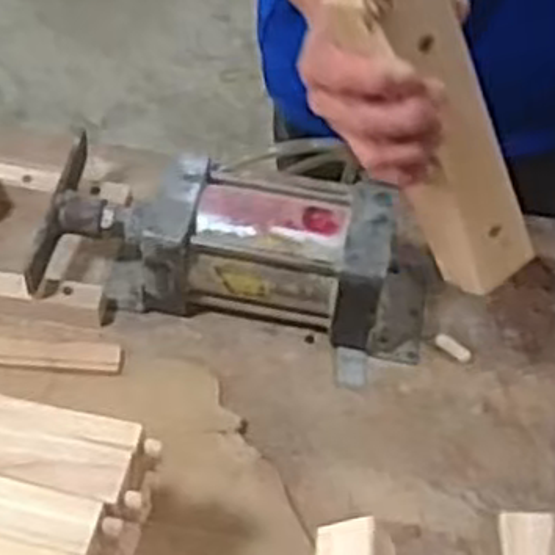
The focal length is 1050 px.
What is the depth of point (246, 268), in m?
0.782
